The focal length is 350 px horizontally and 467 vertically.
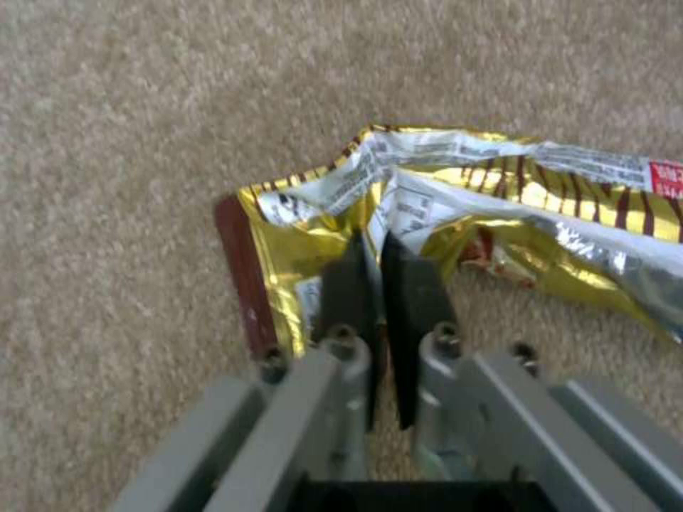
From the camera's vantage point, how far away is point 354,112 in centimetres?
13.3

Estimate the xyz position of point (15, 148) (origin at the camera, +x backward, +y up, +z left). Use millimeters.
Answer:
(-121, 29, 115)

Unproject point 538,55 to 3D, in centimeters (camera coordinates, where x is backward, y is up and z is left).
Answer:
(-14.2, 6.2, -8.1)

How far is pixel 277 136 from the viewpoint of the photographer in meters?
0.13

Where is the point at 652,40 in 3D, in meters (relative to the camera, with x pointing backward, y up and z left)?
(-0.147, 0.069, -0.131)

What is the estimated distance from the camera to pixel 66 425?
0.366 feet

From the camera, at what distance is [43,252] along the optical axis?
11.8 centimetres

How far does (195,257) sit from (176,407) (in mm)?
38

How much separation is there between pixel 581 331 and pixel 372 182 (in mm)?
89

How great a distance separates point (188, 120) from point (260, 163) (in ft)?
0.10

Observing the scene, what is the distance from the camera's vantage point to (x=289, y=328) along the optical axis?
11.5 cm

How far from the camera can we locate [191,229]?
122 millimetres

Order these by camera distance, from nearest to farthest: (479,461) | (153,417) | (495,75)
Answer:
(479,461)
(153,417)
(495,75)

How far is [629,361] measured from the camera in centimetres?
12.8

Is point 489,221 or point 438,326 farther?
point 489,221

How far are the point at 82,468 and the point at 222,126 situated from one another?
9.6 cm

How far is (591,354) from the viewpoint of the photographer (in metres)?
0.13

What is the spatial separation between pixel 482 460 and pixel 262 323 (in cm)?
7.2

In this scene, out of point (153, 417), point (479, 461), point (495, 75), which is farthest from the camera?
point (495, 75)

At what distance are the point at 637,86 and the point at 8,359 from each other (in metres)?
0.24

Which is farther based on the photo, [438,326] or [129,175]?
[129,175]

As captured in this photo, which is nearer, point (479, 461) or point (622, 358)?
point (479, 461)

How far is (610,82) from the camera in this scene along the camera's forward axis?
0.470 feet
